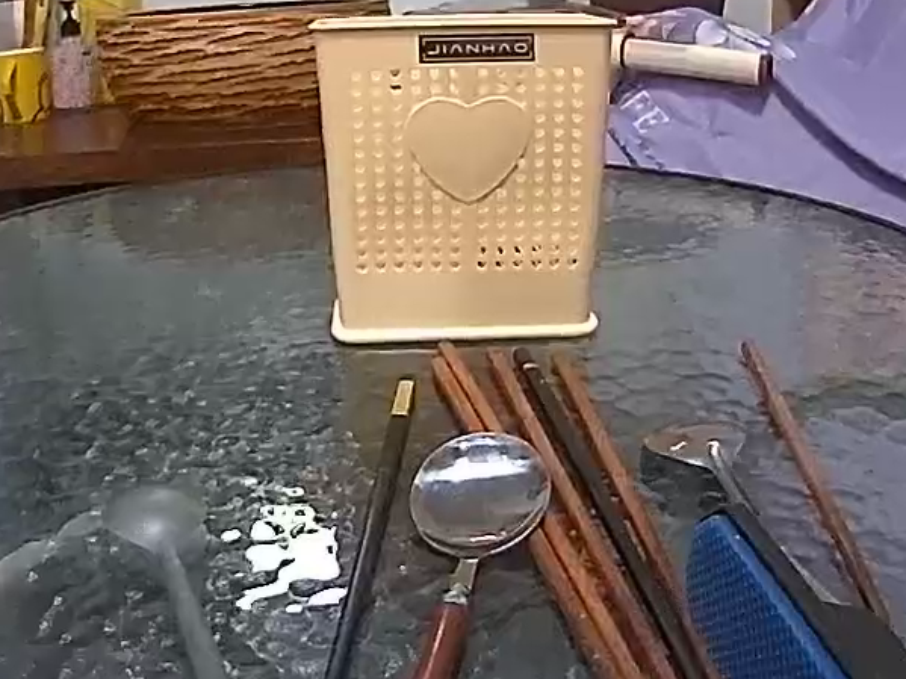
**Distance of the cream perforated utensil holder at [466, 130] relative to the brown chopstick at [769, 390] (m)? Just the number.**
0.181

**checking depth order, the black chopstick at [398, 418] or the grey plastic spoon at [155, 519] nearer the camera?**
grey plastic spoon

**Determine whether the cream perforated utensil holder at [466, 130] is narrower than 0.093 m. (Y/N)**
N

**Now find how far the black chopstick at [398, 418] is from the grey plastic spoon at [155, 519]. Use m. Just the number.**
0.108

